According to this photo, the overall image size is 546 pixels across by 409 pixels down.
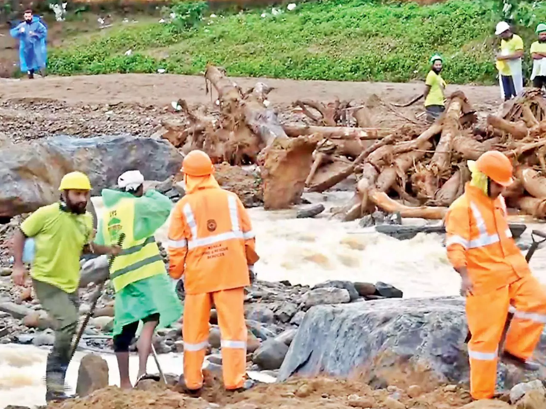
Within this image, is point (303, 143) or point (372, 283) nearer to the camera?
point (372, 283)

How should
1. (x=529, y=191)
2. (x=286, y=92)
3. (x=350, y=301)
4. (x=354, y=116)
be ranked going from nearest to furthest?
(x=350, y=301) → (x=529, y=191) → (x=354, y=116) → (x=286, y=92)

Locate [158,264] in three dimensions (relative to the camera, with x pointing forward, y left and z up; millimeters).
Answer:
(13614, 619, -325)

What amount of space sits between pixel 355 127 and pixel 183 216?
18028 mm

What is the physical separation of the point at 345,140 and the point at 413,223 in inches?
154

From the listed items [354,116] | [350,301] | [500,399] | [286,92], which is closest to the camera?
[500,399]

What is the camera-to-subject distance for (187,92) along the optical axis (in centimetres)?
4631

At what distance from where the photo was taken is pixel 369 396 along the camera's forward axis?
11985 millimetres

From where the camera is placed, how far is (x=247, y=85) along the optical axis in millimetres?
45909

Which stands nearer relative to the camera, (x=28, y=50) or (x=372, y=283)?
(x=372, y=283)

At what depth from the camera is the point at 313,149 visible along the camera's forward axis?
29160 millimetres

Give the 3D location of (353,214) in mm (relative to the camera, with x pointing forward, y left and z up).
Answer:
(27629, -884, -108)

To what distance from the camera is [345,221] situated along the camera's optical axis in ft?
90.5

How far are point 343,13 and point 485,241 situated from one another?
46108 millimetres

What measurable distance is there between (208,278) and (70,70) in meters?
45.1

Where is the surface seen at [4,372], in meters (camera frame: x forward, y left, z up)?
(16.65, 1.78, -1.12)

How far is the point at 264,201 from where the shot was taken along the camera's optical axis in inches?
1145

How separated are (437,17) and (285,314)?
1363 inches

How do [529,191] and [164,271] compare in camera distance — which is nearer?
[164,271]

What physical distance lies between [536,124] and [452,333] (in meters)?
14.2

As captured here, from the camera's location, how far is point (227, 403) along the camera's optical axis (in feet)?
40.7

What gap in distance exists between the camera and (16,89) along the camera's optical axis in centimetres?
4783

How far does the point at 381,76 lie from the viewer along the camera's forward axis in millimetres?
49952
